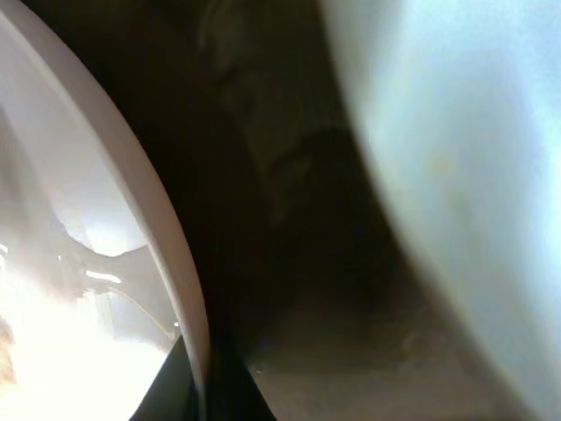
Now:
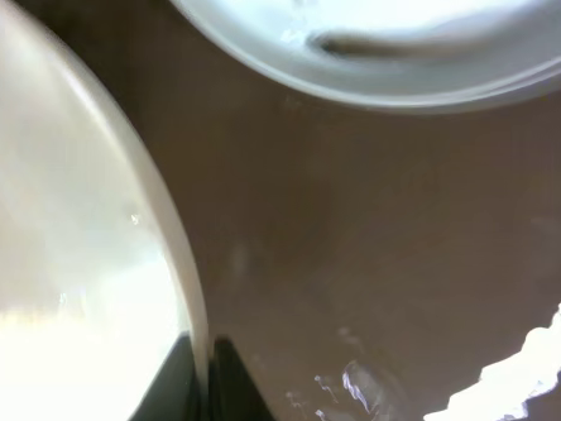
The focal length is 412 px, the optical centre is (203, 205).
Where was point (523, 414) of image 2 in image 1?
out of view
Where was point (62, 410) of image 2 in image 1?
out of view
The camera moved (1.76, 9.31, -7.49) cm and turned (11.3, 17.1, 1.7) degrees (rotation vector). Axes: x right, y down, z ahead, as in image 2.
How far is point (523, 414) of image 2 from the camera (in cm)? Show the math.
Same point in image 1: out of view, so can't triangulate
Depth ≈ 15.7 cm
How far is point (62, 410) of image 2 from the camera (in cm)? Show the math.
Same point in image 1: out of view, so can't triangulate
Depth ≈ 12.4 cm
